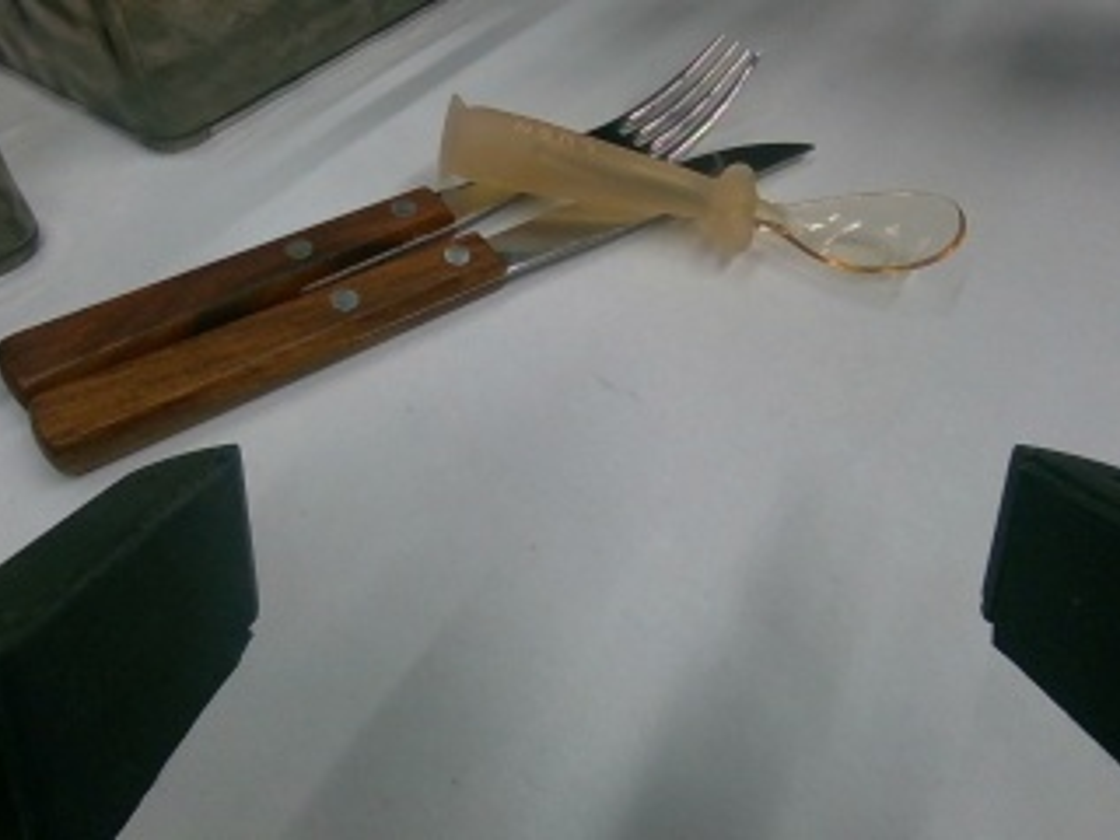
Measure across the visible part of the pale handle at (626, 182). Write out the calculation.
Physical size ≈ 7.8 cm
Endpoints: (441, 139), (755, 213)
Apparent size = sqrt((755 - 441)^2 + (213 - 139)^2) = 323 px
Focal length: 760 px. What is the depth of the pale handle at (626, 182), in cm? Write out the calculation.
Depth = focal length * physical size / apparent size = 760 * 7.8 / 323 = 18.4 cm
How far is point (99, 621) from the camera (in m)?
0.06
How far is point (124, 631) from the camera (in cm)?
6.5
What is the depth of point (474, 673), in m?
0.12
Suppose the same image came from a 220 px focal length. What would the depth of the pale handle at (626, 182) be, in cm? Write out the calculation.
Depth = focal length * physical size / apparent size = 220 * 7.8 / 323 = 5.3 cm
